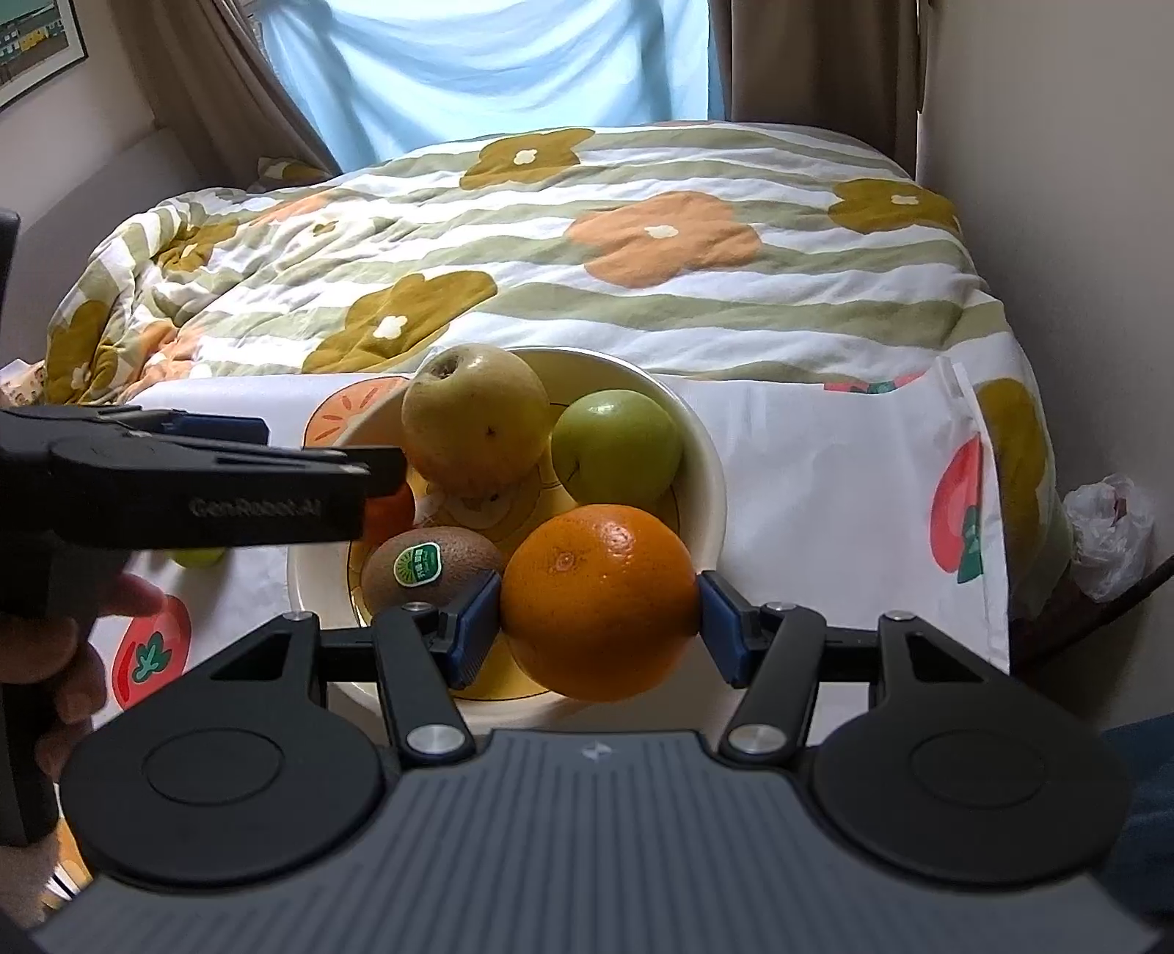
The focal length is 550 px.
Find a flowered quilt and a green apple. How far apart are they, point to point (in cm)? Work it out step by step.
Flowered quilt: pixel (703, 249), depth ≈ 71.9 cm
Green apple: pixel (613, 445), depth ≈ 22.2 cm
Difference in the image plane ≈ 31.7 cm
Depth difference = 71.9 − 22.2 = 49.7 cm
Total distance = √(difference in the image plane² + depth difference²) = √(31.7² + 49.7²) = 58.9 cm
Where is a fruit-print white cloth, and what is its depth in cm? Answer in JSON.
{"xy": [833, 478], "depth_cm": 25.0}
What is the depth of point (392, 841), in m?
0.040
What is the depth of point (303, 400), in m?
0.354
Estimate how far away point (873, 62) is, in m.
0.915
